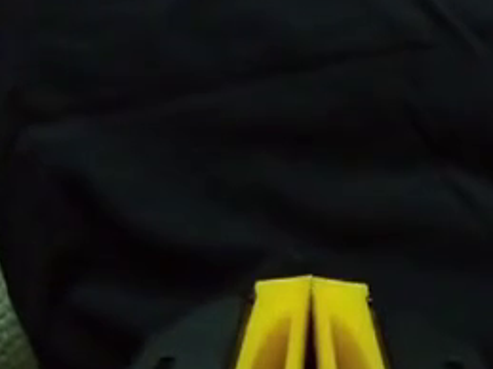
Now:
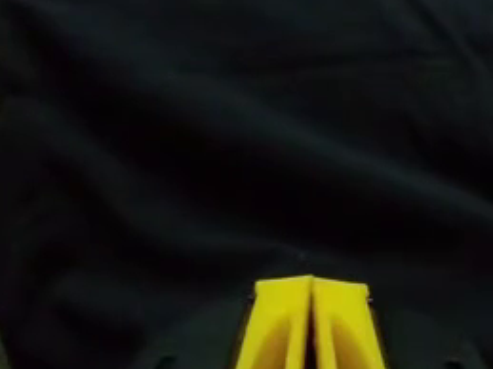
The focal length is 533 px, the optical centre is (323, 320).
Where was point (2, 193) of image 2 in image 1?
[35, 211]
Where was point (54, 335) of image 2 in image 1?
[86, 339]
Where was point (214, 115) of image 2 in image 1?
[225, 122]
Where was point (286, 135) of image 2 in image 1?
[294, 135]
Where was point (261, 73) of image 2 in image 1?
[268, 78]
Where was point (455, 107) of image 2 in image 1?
[462, 92]
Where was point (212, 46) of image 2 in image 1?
[220, 58]
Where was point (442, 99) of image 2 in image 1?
[448, 86]
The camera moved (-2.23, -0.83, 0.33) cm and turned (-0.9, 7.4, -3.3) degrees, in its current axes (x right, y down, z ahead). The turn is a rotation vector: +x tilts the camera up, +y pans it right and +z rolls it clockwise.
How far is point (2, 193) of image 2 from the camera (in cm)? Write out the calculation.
Same point in image 1: (35, 211)
Lens distortion: too large to triangulate
Depth by eye: about 21.3 cm
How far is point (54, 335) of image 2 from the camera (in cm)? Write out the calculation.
Same point in image 1: (86, 339)
Lens distortion: too large to triangulate
Depth by eye: about 20.8 cm
